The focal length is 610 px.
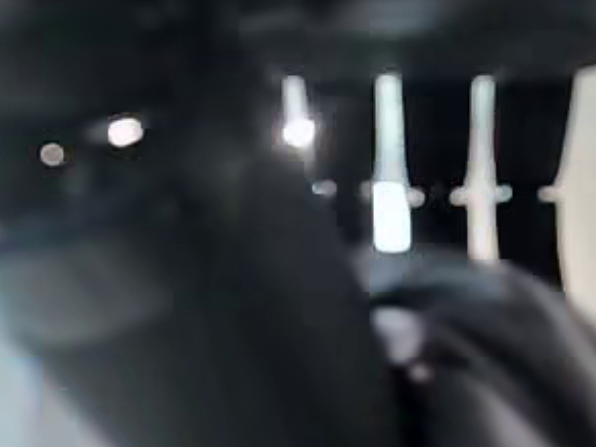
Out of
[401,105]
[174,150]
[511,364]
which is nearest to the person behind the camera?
[174,150]

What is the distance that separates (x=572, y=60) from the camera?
3.13 inches

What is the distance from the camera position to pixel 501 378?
0.080 m

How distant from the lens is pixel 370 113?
116 millimetres

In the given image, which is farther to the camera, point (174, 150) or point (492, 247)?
point (492, 247)

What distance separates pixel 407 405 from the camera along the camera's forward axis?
81 millimetres

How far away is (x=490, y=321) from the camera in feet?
0.279

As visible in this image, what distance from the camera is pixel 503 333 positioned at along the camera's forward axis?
8.3 cm

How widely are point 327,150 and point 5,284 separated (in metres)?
0.066

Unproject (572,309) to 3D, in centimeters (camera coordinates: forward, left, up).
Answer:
(8.3, -3.9, -1.3)

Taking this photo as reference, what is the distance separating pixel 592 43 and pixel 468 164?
45 millimetres

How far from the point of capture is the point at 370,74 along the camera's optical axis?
9.2 cm

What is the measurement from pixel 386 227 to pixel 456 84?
0.030 metres

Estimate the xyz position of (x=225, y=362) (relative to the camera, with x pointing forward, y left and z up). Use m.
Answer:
(0.064, 0.007, -0.014)

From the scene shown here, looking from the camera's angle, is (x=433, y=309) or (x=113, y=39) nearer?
(x=113, y=39)

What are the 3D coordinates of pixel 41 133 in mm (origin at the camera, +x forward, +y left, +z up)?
(59, 21, 8)

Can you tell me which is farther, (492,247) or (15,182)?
(492,247)

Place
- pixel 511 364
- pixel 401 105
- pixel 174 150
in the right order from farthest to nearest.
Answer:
pixel 401 105, pixel 511 364, pixel 174 150

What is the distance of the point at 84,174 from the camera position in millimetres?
57

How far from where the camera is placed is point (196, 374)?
0.064 m

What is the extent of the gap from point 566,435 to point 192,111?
0.199 feet

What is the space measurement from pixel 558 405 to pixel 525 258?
4.2cm

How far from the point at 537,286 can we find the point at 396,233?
37mm
